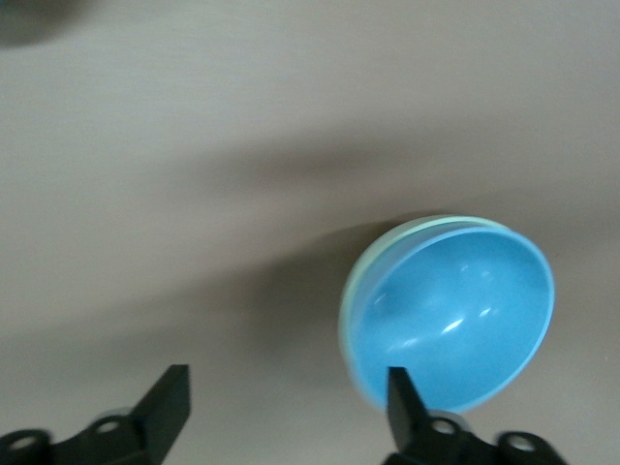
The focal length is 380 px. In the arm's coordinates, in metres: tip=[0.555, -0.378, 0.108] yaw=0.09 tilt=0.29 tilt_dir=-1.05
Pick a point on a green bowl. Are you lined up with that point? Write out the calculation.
Green bowl: pixel (351, 290)
Going straight down, the gripper lands at: (278, 272)
Error right in the image: about 0.044 m
Error up in the image: about 0.000 m
Image right, in the arm's axes = (cos(yaw), sin(yaw)) = (cos(0.09), sin(0.09)) = (0.996, 0.090)
Image up, in the arm's axes = (-sin(yaw), cos(yaw)) = (-0.090, 0.996)
Move = error right * image right + error up * image up = 0.044 * (0.996, 0.090) + 0.000 * (-0.090, 0.996) = (0.044, 0.004) m
Goal = tip + move = (0.555, -0.378) + (0.044, 0.004) = (0.599, -0.374) m
Distance to move = sqrt(0.044^2 + 0.004^2) = 0.044 m
Lined up (within 0.02 m)? 0.044 >= 0.02, so no
